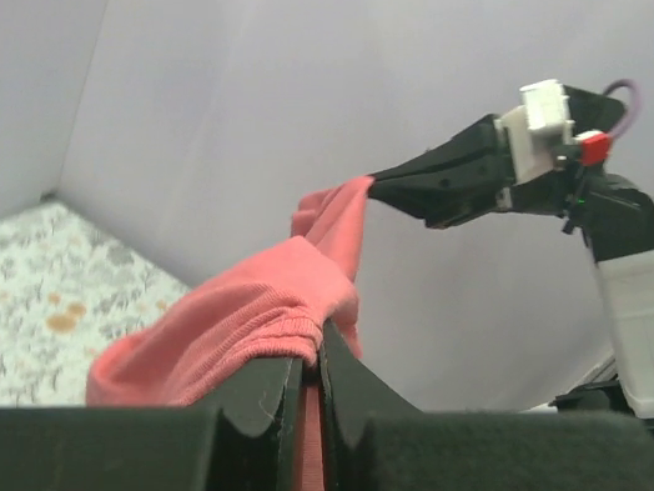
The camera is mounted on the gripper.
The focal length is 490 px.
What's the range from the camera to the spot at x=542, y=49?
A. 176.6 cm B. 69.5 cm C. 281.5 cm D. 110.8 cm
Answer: B
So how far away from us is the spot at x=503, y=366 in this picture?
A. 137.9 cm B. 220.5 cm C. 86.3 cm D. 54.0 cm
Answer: C
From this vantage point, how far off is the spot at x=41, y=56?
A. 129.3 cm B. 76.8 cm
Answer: B
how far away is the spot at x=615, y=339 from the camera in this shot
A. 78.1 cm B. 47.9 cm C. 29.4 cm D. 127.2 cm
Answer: B
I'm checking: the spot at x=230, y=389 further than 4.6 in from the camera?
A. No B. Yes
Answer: A
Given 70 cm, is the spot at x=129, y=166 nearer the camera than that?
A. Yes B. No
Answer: B
